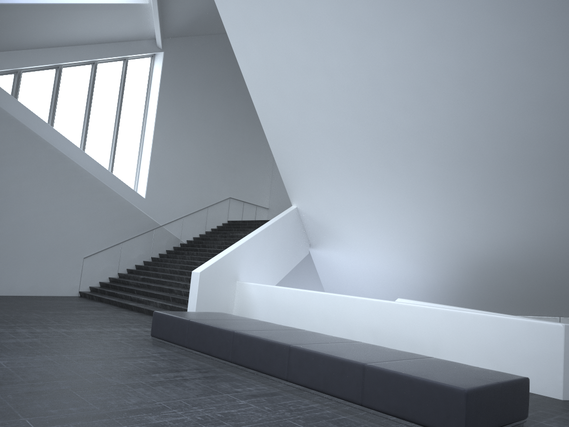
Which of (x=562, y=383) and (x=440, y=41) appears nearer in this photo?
(x=562, y=383)

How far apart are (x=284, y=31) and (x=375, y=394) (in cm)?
839

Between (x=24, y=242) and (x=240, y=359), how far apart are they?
1079 centimetres

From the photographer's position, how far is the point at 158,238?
19401 mm

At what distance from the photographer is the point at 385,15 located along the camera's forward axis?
8.75 meters

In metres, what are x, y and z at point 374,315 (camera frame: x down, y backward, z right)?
(2.03, -9.81, 1.79)

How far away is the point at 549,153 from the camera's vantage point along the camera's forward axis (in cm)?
837

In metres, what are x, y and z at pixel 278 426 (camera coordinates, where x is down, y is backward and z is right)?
(2.03, -4.72, -0.06)

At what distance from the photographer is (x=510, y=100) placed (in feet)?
26.8

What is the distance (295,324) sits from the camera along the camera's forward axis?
1135 centimetres

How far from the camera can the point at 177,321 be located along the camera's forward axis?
8.02 metres

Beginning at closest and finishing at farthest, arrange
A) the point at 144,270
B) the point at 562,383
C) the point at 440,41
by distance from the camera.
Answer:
the point at 562,383, the point at 440,41, the point at 144,270

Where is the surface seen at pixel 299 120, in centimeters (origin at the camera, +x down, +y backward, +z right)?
(-245, -1307, 41)

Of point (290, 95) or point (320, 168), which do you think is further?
point (320, 168)

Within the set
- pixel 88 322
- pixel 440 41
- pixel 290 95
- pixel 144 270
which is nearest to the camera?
pixel 440 41

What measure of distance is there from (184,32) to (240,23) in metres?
9.06

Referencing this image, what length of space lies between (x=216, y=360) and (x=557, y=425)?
441cm

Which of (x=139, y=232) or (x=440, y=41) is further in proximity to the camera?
(x=139, y=232)

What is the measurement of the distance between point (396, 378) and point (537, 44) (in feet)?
17.6

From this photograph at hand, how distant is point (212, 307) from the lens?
12.1 meters

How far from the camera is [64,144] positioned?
15810mm

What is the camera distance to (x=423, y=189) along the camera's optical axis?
11445 millimetres

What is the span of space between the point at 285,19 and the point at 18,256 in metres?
10.4
